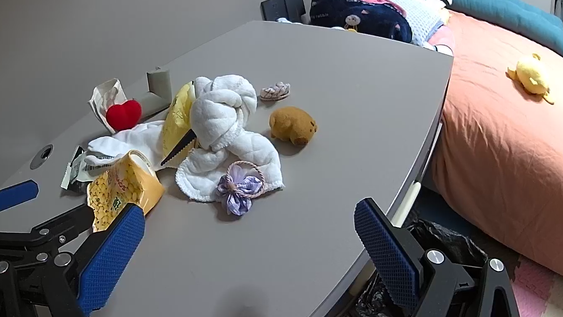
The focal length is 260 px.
* **the yellow snack bag near (131, 181) ↔ the brown plush near (294, 124) distance:** 157 mm
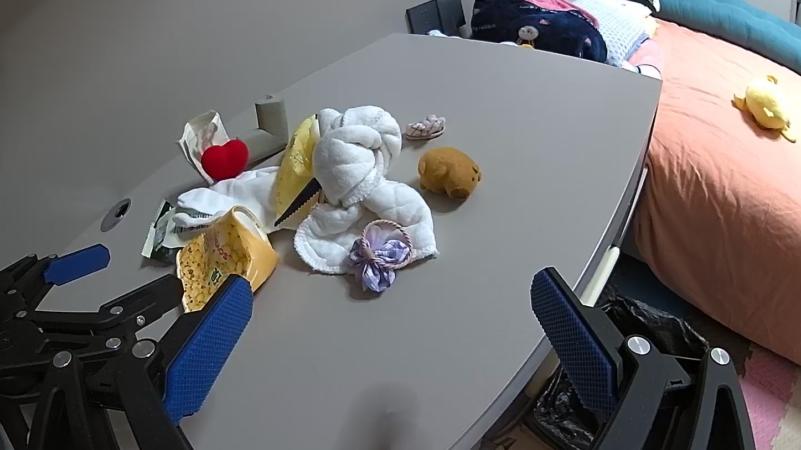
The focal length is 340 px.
* **the yellow snack bag near (235, 245) ↔ the brown plush near (447, 170) distance:** 156 mm
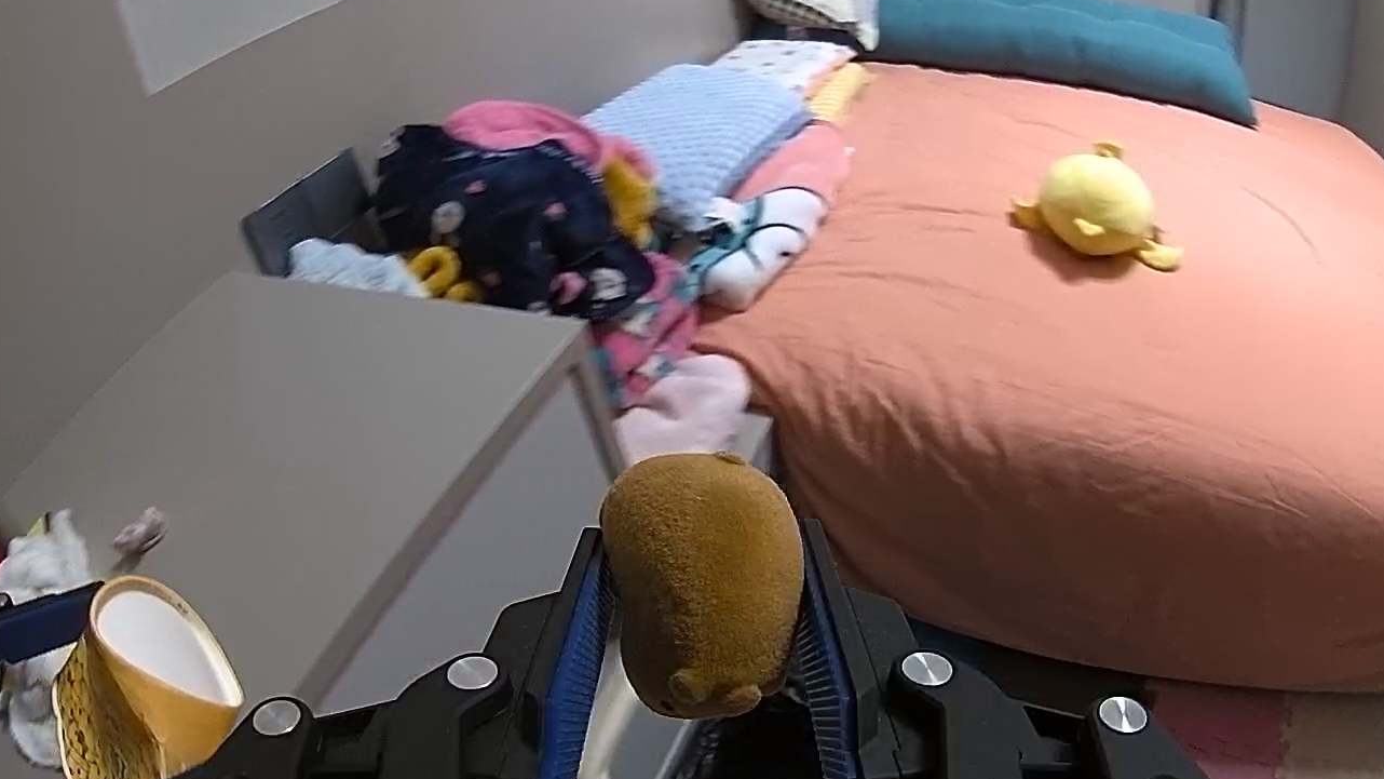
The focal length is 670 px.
* **the brown plush toy near (703, 544) ↔ the yellow duck toy near (1093, 202) distance:** 938 mm
